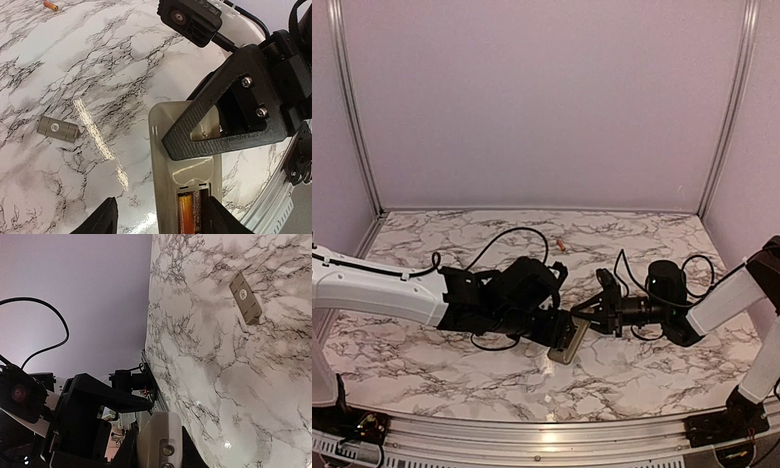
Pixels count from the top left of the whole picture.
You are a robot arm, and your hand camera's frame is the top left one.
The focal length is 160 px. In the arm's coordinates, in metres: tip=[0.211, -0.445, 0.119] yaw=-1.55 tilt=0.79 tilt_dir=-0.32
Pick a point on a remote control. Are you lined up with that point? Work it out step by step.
Remote control: at (172, 174)
Going straight down, the gripper lands at: (157, 204)
Offset right in the picture: about 0.007 m
Offset up in the picture: about 0.020 m
Picture right, in the arm's axes = (cos(yaw), sin(yaw)) = (cos(-1.55), sin(-1.55)) = (0.021, -1.000)
Picture up, in the arm's axes = (-sin(yaw), cos(yaw)) = (1.000, 0.021)
Move = offset right * picture right + offset up * picture up = 0.007 * (0.021, -1.000) + 0.020 * (1.000, 0.021) = (0.020, -0.007) m
New position = tip + move = (0.211, -0.445) + (0.020, -0.007) = (0.231, -0.452) m
Length of the move = sqrt(0.020^2 + (-0.007)^2) = 0.021 m
Lined up (within 0.02 m)? 0.021 >= 0.02, so no
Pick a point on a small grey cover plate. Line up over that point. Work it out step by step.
Small grey cover plate: at (58, 129)
Going straight down, the gripper lands at: (157, 204)
Offset right in the picture: about -0.099 m
Offset up in the picture: about 0.069 m
Picture right, in the arm's axes = (cos(yaw), sin(yaw)) = (cos(-1.55), sin(-1.55)) = (0.021, -1.000)
Picture up, in the arm's axes = (-sin(yaw), cos(yaw)) = (1.000, 0.021)
Move = offset right * picture right + offset up * picture up = -0.099 * (0.021, -1.000) + 0.069 * (1.000, 0.021) = (0.067, 0.100) m
New position = tip + move = (0.211, -0.445) + (0.067, 0.100) = (0.278, -0.345) m
Length of the move = sqrt(0.067^2 + 0.100^2) = 0.120 m
Lined up before the move (within 0.02 m)? 0.120 >= 0.02, so no
